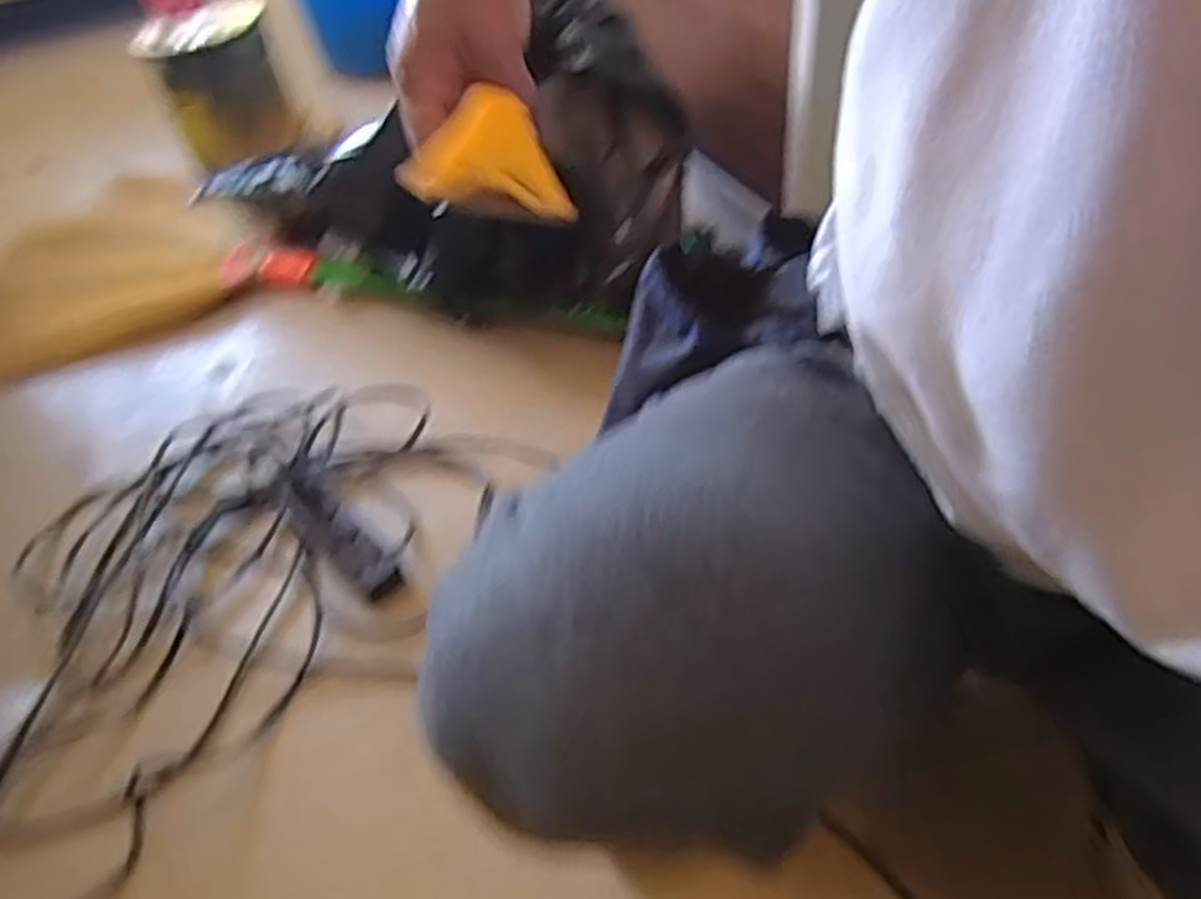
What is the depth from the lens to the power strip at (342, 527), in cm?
70.0
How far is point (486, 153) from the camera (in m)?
0.331
